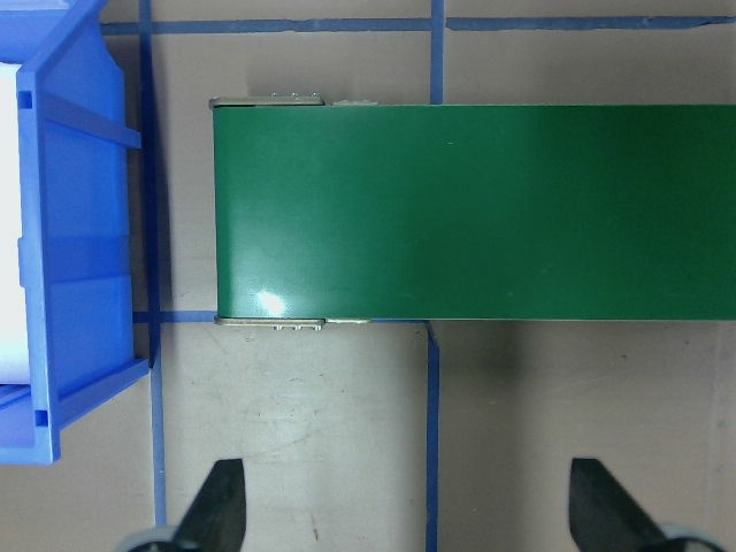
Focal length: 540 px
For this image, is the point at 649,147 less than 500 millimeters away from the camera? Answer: yes
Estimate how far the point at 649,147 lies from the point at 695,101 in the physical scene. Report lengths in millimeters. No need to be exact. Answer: My estimate is 104 millimeters.
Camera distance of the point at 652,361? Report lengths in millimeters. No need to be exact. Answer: 464 millimeters from the camera.
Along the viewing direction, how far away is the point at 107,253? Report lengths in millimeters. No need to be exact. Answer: Depth: 422 millimeters.
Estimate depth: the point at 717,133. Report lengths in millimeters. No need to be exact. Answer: It's roughly 380 millimeters from the lens.
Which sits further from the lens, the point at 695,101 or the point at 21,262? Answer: It's the point at 695,101.
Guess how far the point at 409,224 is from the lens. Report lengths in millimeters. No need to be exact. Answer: Depth: 392 millimeters.
